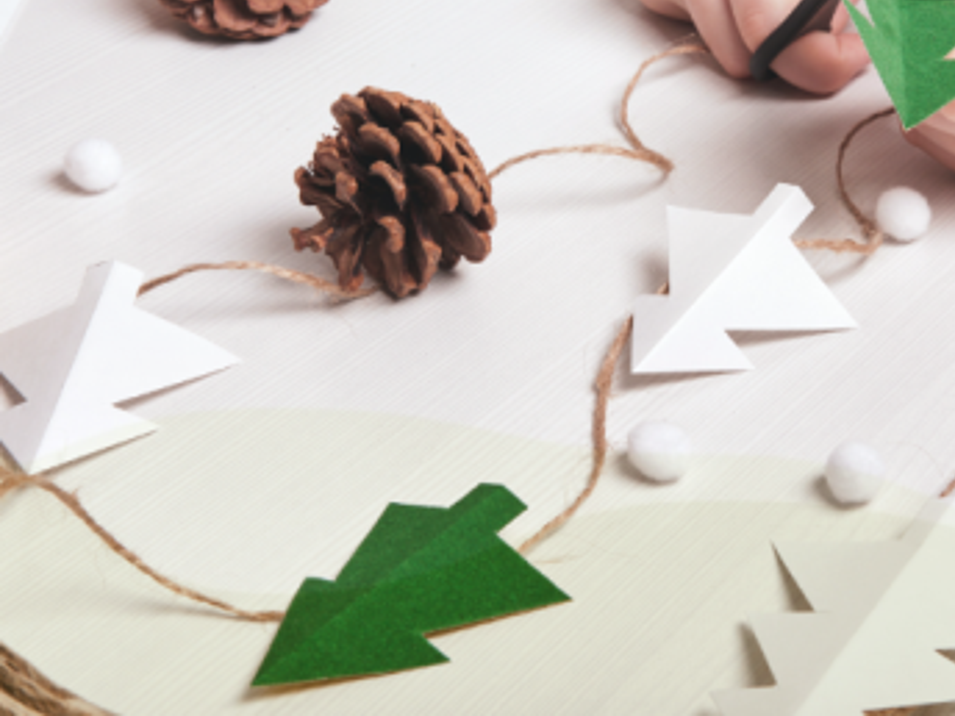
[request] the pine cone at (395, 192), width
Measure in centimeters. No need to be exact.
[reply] 5cm
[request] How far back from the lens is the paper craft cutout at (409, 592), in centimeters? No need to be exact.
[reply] 37cm
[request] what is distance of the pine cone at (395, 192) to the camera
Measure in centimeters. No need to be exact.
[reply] 41cm
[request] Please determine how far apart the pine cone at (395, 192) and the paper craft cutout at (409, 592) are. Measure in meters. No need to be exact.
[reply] 0.10m
